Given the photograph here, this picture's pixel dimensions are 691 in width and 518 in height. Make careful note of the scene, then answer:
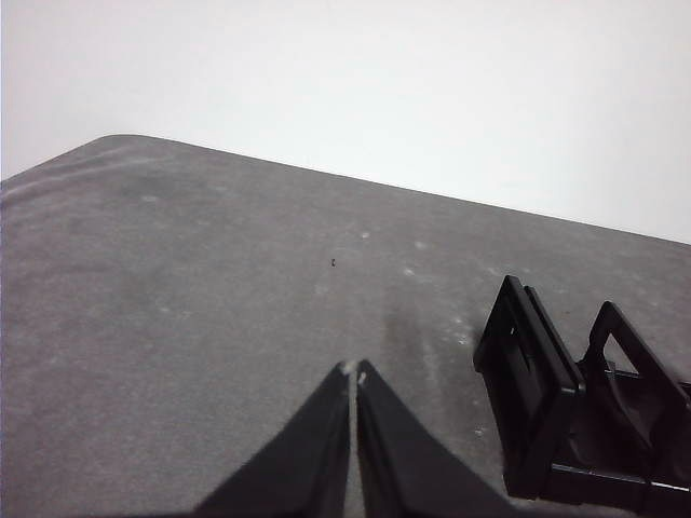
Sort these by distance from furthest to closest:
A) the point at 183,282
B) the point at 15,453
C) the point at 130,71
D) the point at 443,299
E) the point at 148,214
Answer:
1. the point at 130,71
2. the point at 148,214
3. the point at 443,299
4. the point at 183,282
5. the point at 15,453

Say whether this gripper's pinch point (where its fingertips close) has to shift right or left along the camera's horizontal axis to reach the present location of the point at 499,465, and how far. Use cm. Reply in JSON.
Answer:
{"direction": "right", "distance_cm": 8.5}

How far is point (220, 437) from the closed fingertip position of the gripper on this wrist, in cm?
18.2

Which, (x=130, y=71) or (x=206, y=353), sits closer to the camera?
(x=206, y=353)

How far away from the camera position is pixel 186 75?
685 millimetres

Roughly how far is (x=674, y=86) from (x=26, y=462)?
0.772 m

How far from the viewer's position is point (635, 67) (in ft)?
2.074

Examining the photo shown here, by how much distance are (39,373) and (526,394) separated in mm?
288

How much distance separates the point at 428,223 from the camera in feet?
2.040

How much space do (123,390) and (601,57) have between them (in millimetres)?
659

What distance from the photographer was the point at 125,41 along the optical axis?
0.668 m

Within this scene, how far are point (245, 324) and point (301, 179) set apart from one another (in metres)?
0.352

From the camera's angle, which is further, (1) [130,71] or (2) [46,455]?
(1) [130,71]

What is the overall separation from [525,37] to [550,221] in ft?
0.836

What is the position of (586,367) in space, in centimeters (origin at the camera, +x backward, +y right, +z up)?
(-36.5, 17.2, -8.0)

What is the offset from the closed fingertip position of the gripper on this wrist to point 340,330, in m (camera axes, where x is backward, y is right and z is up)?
(-0.261, -0.011, -0.026)

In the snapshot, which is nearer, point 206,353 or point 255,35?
point 206,353

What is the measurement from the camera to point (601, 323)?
0.347 meters

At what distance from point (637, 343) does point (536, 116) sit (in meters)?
0.455

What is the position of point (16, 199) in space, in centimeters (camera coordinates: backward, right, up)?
(-48.0, -32.9, 5.9)

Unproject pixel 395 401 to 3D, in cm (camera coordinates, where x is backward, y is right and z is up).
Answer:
(-9.9, 0.8, -2.9)

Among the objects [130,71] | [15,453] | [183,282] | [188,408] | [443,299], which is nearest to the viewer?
[15,453]

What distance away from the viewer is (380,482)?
0.084 meters

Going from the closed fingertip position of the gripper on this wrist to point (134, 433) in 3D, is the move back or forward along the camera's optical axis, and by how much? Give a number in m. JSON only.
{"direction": "forward", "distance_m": 0.143}

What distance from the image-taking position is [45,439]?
0.252 metres

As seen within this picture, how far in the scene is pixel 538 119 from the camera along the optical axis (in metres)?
0.674

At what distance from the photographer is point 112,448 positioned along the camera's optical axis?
0.256 m
